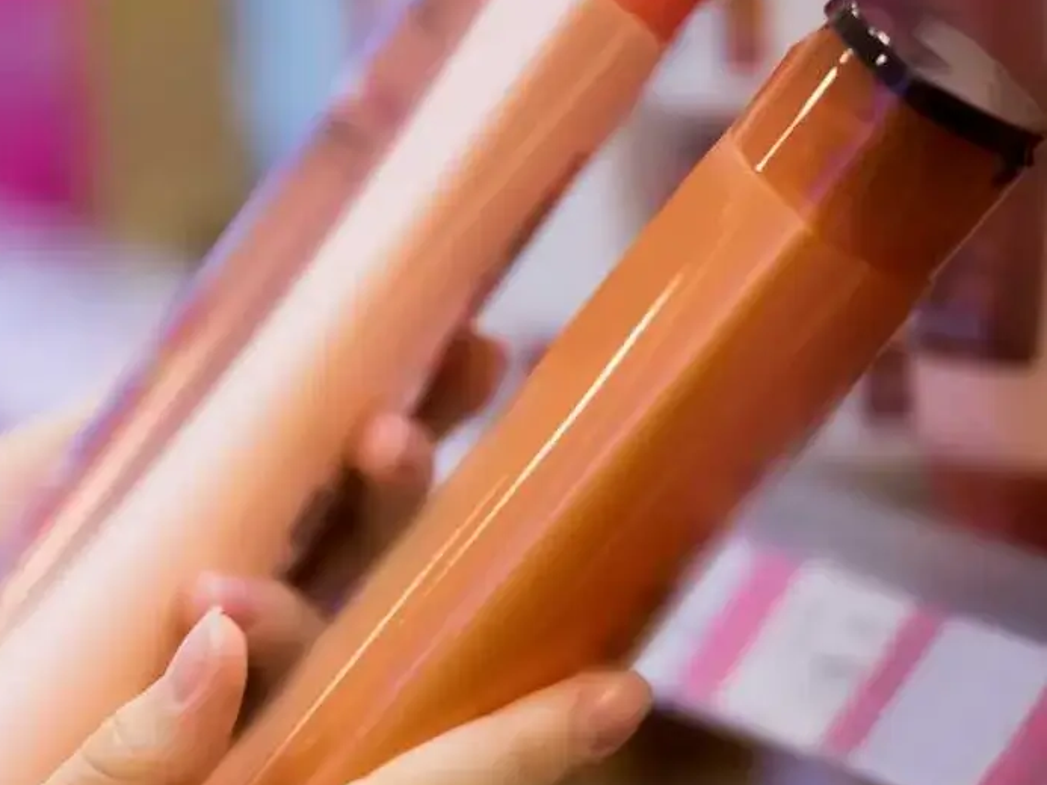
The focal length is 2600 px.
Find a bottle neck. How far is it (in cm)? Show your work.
Position in the image: (864, 163)
Edge pixels: (765, 85), (967, 236)
Span in the image = sqrt((967 - 765)^2 + (236 - 85)^2) = 252 px
Actual span ≈ 4.1 cm
Depth = focal length * actual span / span in the image = 2600 * 4.1 / 252 = 42.3 cm
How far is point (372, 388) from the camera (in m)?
0.472
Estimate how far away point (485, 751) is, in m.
0.429
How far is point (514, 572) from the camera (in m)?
0.434
